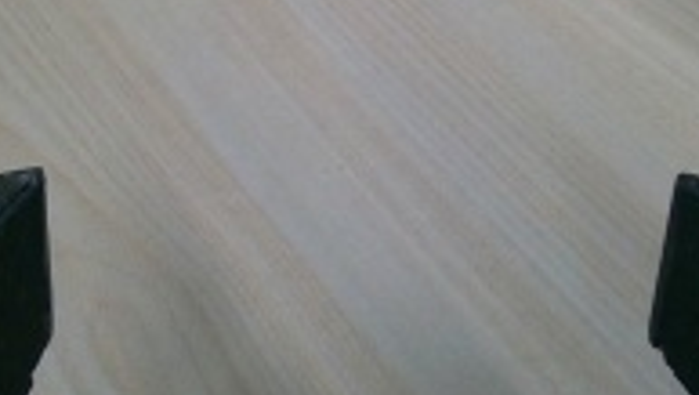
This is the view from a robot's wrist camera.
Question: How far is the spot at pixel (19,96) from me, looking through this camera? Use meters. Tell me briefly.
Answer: Looks like 0.160 metres.

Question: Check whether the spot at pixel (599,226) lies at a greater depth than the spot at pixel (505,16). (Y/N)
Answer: N

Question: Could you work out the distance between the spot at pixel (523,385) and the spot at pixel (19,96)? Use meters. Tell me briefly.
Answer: Estimated: 0.114 metres.

